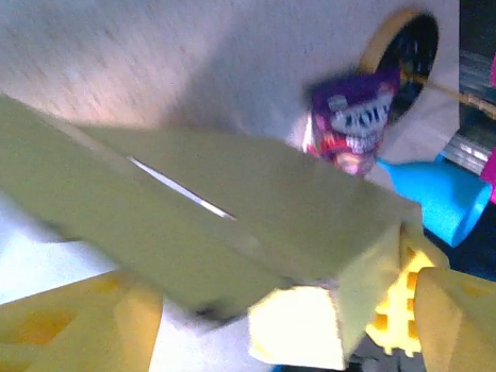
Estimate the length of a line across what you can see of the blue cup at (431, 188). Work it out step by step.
Physical size ≈ 11.7 cm
Endpoints: (398, 164), (477, 221)
Apparent size = √((477 - 398)² + (221 - 164)²) = 97 px
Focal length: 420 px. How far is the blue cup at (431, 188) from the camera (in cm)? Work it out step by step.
Depth = focal length × physical size / apparent size = 420 × 11.7 / 97 = 50.7 cm
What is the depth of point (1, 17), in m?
0.212
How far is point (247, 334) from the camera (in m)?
0.589
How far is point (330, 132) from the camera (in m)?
0.451
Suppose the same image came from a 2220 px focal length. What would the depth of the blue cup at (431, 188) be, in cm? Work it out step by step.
Depth = focal length × physical size / apparent size = 2220 × 11.7 / 97 = 267.8 cm
